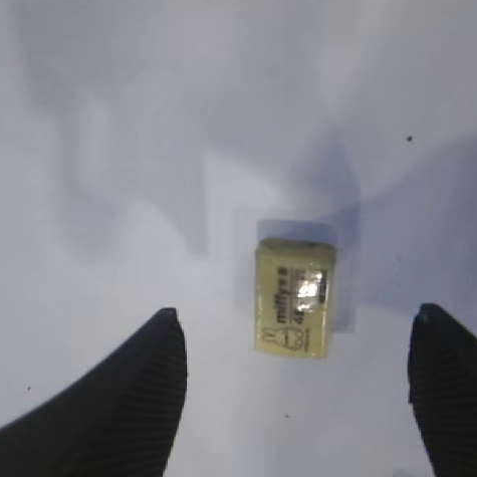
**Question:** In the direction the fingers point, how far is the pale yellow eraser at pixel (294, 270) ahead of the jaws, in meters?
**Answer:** 0.015 m

